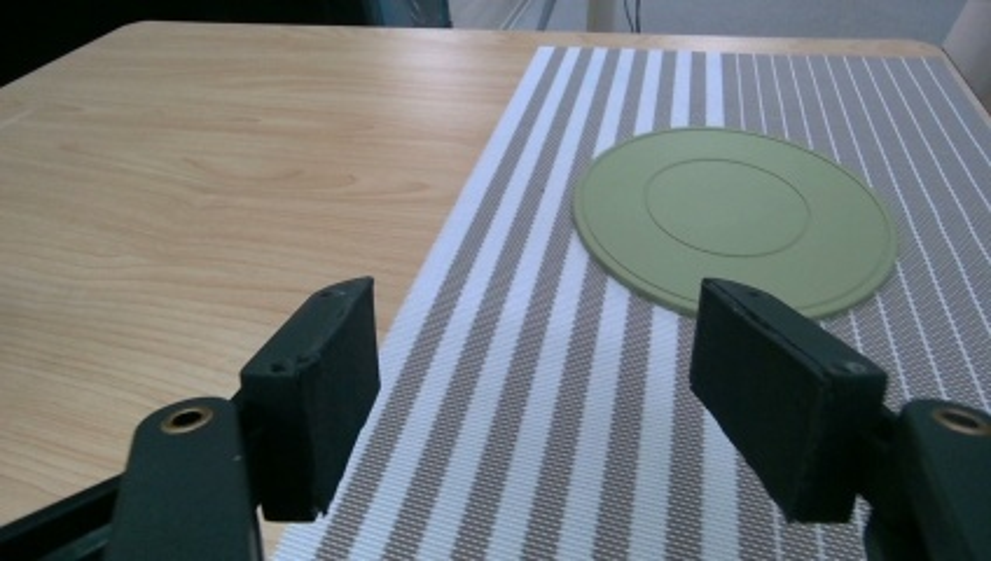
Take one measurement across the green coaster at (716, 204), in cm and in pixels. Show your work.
Actual size ≈ 15.6 cm
Edges: (575, 219), (891, 225)
Apparent size = √((891 − 575)² + (225 − 219)²) = 316 px
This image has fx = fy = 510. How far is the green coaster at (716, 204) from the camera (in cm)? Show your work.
Depth = focal length × actual size ÷ apparent size = 510 × 15.6 ÷ 316 = 25.2 cm
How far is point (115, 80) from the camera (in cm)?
47.6
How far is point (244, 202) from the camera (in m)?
0.320
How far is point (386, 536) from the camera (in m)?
0.175
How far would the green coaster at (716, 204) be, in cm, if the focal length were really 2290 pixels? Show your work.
Depth = focal length × actual size ÷ apparent size = 2290 × 15.6 ÷ 316 = 113.1 cm
